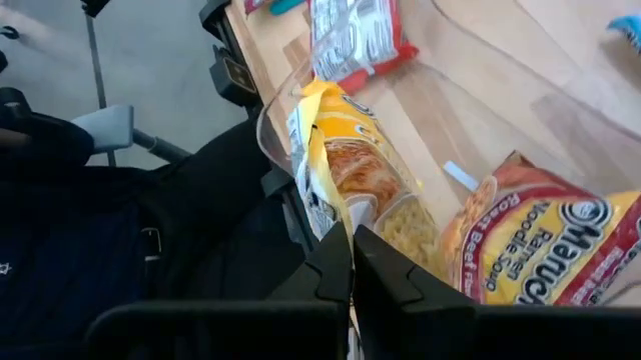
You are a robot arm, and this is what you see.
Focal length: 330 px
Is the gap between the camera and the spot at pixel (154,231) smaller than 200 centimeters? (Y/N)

Y

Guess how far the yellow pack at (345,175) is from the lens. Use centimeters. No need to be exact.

12

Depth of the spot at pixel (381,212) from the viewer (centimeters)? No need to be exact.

12

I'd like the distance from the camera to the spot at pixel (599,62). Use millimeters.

258

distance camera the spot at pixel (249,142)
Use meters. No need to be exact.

0.76

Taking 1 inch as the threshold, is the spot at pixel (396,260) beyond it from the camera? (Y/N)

Y

